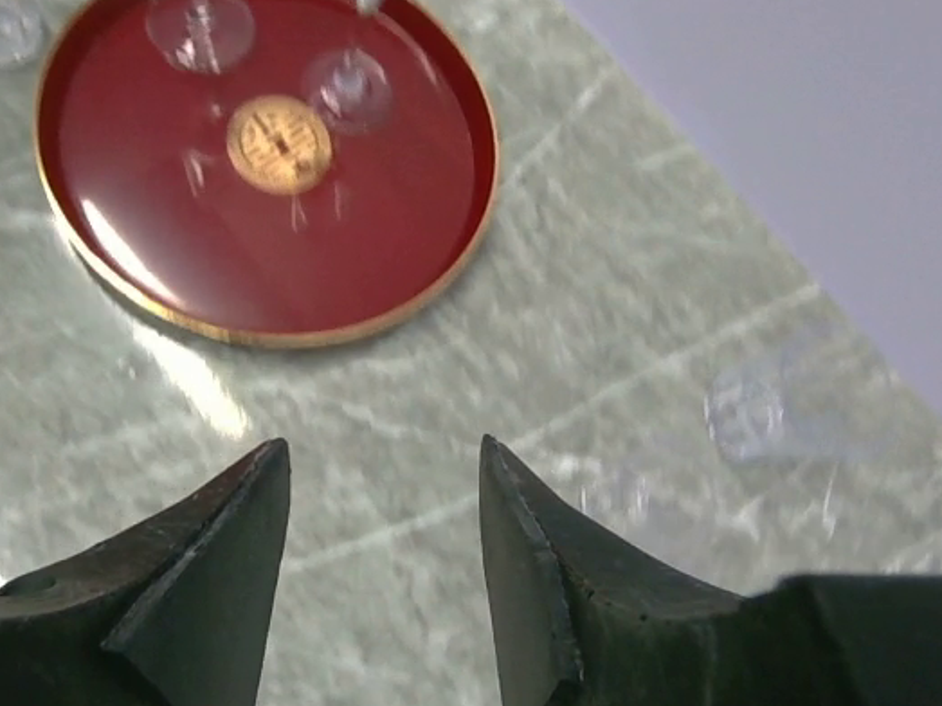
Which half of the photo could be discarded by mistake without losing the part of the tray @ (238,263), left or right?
Right
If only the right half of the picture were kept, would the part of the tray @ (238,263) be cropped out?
Yes
